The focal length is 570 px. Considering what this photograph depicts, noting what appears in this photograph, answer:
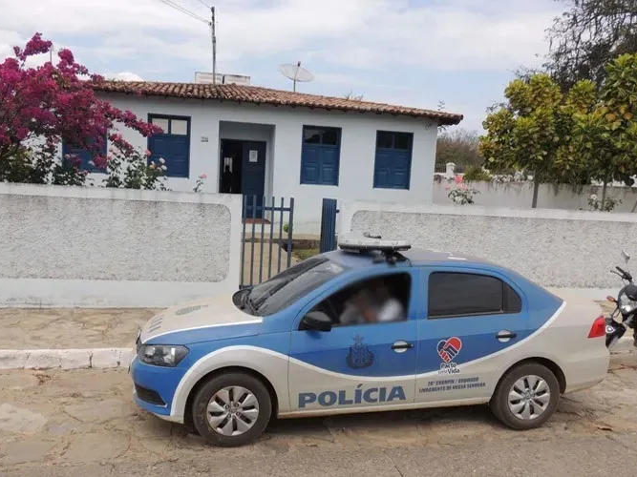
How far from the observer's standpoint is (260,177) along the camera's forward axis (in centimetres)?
1595

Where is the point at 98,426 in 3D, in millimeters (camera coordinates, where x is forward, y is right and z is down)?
(4542, -1769, 1518)

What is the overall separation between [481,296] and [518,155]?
27.7 ft

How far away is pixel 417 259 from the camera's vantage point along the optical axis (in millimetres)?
4678

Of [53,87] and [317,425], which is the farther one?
[53,87]

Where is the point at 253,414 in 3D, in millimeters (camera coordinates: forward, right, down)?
(4202, -482, 1304)

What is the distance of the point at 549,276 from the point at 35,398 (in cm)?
741

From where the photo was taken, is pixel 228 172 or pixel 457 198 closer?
pixel 228 172

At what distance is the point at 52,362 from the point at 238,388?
279 centimetres

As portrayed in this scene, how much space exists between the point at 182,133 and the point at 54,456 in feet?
36.7

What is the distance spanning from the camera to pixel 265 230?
553 inches

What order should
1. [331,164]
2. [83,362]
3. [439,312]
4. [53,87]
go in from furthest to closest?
[331,164], [53,87], [83,362], [439,312]

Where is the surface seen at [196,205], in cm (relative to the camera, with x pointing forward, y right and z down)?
(775, -167, -45)

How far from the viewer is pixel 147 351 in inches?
168

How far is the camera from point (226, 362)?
410cm

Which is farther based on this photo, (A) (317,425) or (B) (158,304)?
(B) (158,304)

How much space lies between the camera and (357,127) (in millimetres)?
15009

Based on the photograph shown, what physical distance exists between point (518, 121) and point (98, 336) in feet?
30.9

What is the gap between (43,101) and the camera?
7.53 m

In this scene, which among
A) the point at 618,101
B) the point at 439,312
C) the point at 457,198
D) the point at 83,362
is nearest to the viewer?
the point at 439,312

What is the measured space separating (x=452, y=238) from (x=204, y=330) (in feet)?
17.3

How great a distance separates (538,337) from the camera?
4.68m

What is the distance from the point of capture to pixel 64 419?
4.66 meters
